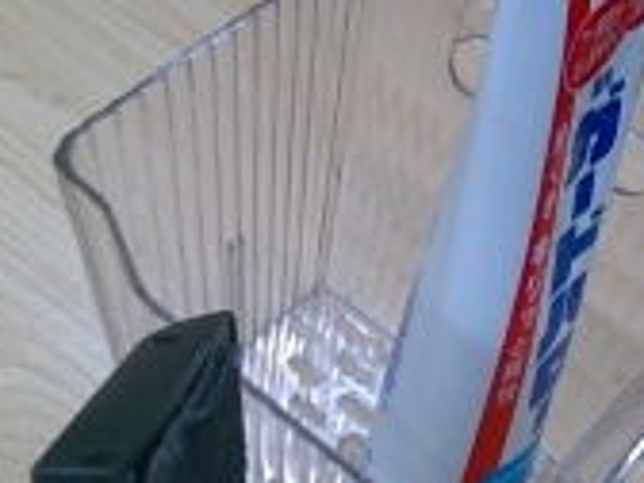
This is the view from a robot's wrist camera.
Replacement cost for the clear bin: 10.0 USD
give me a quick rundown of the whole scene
A white tube with a red stripe and blue lettering stands at an angle in or against a clear plastic holder on a pale wood-grain surface. The holder has ribbed sides and a base with holes or dimples. A dark gripper finger comes in from the lower left.
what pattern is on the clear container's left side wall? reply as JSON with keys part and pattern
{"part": "left side wall", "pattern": "vertical ribs"}
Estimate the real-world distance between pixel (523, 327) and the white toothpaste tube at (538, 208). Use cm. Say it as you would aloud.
two centimetres
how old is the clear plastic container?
Can't tell its age from the photo.
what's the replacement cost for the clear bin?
It's 10.0 USD.
